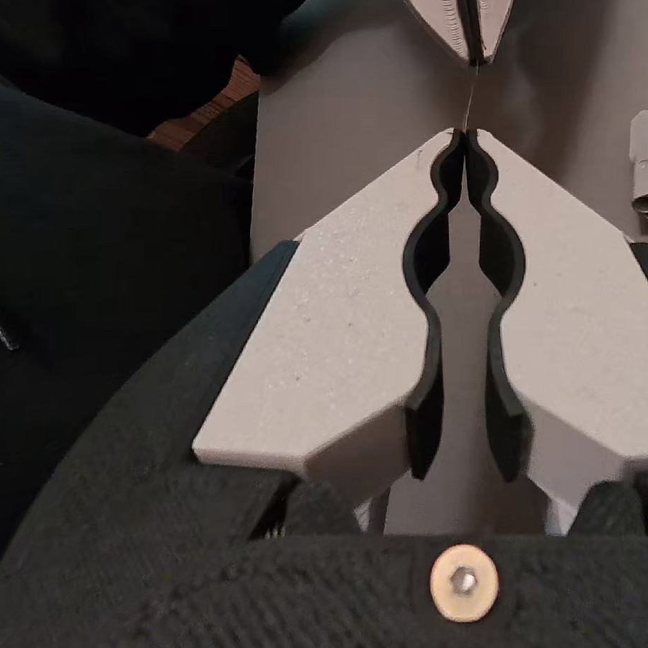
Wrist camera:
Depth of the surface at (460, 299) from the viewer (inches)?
7.9 inches

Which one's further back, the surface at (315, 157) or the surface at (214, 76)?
the surface at (214, 76)

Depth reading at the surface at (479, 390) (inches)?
7.3 inches

